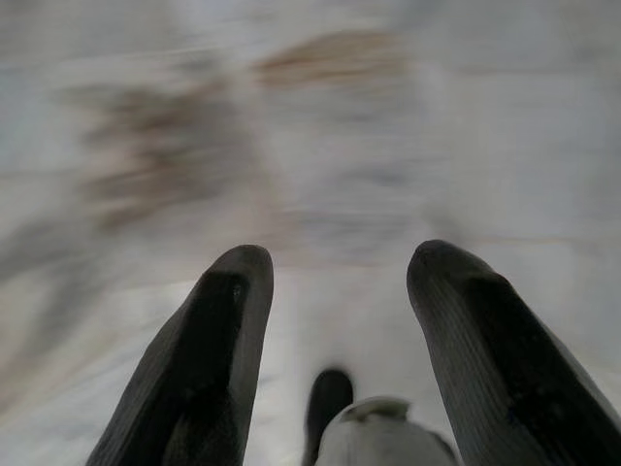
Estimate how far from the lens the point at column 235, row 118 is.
86.1 centimetres or so.
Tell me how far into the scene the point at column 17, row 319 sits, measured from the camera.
Around 83.3 centimetres.
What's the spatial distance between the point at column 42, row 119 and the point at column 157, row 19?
Close to 33.7 centimetres.
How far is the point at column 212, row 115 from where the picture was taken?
Depth: 86.1 centimetres.
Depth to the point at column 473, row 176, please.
Depth: 85.0 centimetres.
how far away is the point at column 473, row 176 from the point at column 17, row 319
Close to 101.7 centimetres.
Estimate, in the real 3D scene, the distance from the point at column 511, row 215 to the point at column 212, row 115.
Estimated: 68.1 centimetres.
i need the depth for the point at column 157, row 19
87.8 centimetres.
